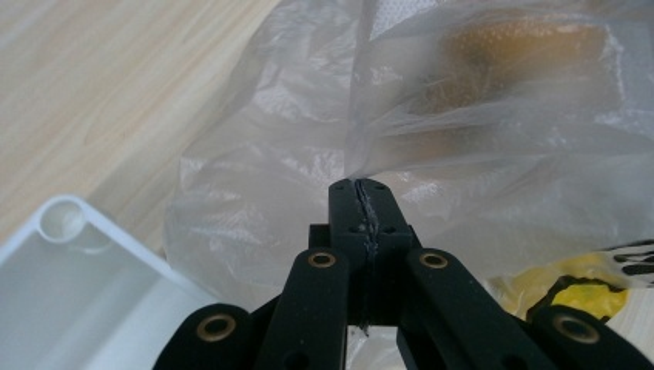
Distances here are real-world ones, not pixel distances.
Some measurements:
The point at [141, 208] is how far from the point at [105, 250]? About 62 millimeters.
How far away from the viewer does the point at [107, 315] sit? About 190 millimeters.
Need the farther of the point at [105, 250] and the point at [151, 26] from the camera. The point at [151, 26].
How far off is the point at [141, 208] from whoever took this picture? About 212 millimeters.
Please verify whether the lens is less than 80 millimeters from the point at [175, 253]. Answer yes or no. No.
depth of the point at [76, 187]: About 211 millimeters.
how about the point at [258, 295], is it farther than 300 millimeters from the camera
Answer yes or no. No.
